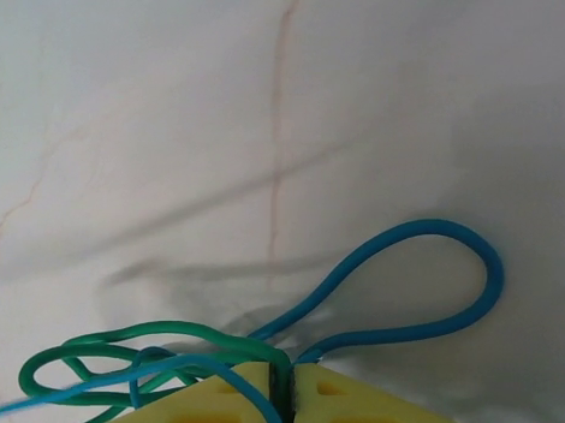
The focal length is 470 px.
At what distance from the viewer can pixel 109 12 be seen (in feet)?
0.41

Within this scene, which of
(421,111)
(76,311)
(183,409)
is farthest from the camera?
(76,311)

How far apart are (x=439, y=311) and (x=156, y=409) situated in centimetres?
5.8

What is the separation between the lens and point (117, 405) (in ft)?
0.45

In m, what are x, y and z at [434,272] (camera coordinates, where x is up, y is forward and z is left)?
(-0.012, 0.097, -0.031)

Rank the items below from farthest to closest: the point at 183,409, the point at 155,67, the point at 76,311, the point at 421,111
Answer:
the point at 76,311 > the point at 155,67 > the point at 421,111 > the point at 183,409

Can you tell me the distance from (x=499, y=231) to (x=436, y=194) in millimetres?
14

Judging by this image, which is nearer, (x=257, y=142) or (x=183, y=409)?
(x=183, y=409)

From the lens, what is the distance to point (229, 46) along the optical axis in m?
0.11

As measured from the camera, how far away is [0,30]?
0.14m

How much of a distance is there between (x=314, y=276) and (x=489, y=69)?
0.06m

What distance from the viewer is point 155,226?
0.13 m

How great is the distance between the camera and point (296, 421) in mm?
69

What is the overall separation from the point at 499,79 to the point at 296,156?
4.3cm

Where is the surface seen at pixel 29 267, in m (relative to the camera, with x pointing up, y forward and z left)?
(-0.018, 0.150, 0.081)

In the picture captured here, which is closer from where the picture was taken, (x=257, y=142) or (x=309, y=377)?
(x=309, y=377)

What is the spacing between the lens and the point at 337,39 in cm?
9.9

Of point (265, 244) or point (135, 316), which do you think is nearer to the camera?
point (265, 244)

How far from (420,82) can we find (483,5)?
0.02 metres

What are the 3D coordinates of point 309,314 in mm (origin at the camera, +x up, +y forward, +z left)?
(-24, 110, -6)

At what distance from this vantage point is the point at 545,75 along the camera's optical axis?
0.08 metres

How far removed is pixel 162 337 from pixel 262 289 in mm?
36

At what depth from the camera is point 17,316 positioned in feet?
0.51
